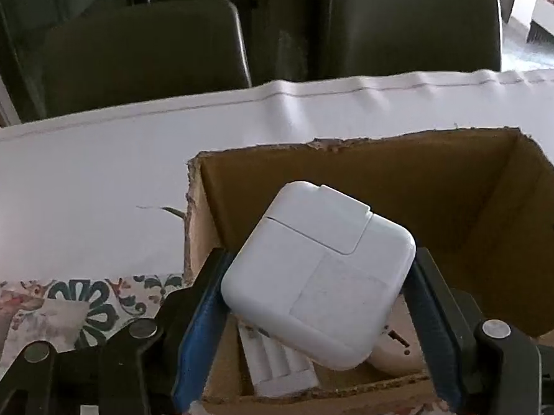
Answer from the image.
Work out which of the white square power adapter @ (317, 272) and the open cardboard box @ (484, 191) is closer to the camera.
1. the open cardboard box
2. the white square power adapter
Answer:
2
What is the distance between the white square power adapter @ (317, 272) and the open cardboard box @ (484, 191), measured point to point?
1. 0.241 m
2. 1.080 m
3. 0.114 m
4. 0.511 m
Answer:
1
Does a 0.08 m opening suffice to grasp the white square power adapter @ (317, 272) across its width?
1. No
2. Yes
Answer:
2
